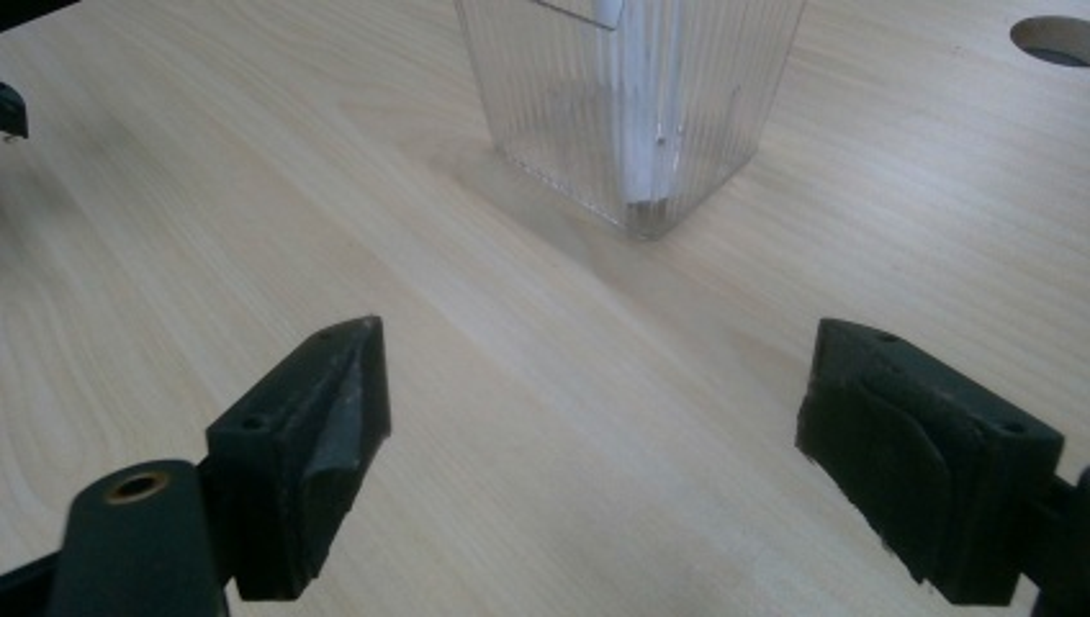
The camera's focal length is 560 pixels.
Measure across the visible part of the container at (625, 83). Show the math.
True size ≈ 11.7 cm
Edge pixels: (487, 119), (764, 119)
Size in the image = 764 - 487 = 277 px
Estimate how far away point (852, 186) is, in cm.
23.5
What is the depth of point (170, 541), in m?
0.05
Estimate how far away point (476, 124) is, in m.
0.28
